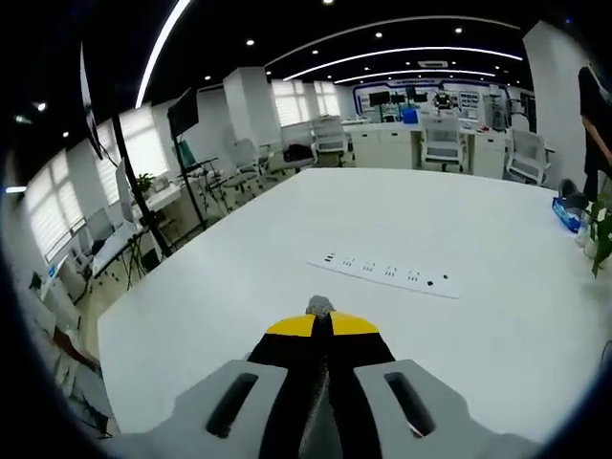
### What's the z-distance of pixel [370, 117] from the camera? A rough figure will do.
5.3 metres

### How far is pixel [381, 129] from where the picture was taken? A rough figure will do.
2.2 metres

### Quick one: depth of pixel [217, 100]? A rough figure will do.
3.9 metres

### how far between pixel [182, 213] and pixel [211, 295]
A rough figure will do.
3.0 metres

